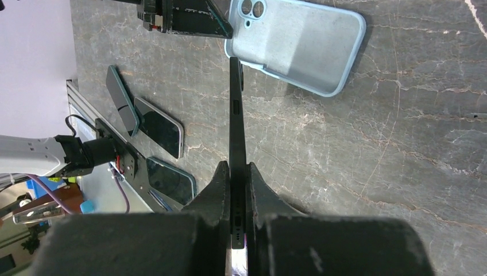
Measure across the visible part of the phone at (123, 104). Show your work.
Physical size ~ 14.8 cm
Edges: (107, 69), (136, 132)
Apparent size = sqrt((136 - 107)**2 + (132 - 69)**2) = 69 px
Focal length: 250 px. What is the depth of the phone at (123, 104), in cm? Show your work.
Distance from the camera = focal length * physical size / apparent size = 250 * 14.8 / 69 = 53.6 cm
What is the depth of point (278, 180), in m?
0.32
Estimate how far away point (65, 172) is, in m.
0.50
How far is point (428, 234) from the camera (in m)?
0.22
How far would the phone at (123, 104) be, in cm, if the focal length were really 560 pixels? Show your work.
Distance from the camera = focal length * physical size / apparent size = 560 * 14.8 / 69 = 120.1 cm
